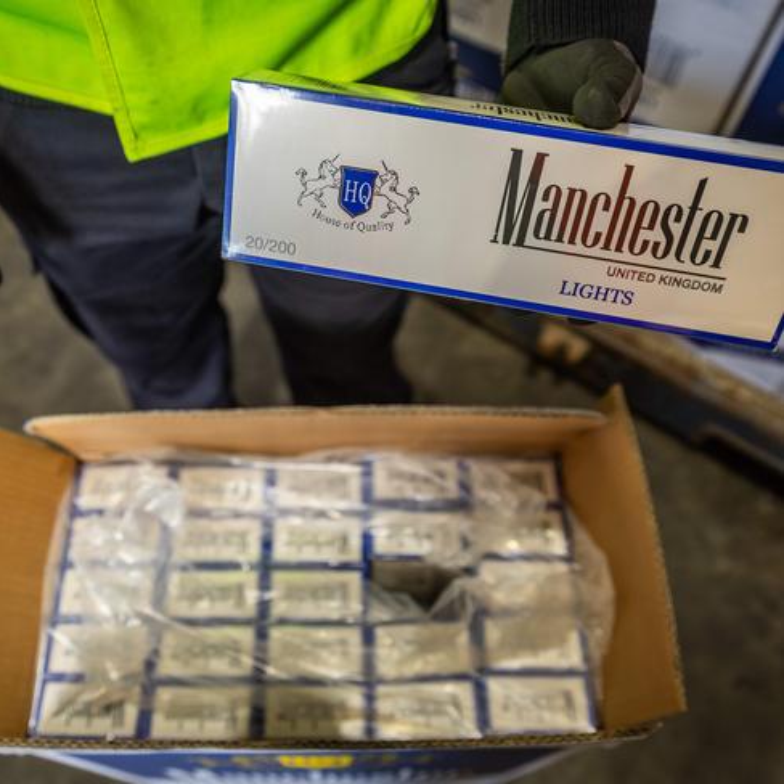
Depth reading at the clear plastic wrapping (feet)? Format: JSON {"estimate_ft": 4.0}
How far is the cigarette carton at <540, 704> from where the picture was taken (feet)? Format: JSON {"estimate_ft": 3.8}
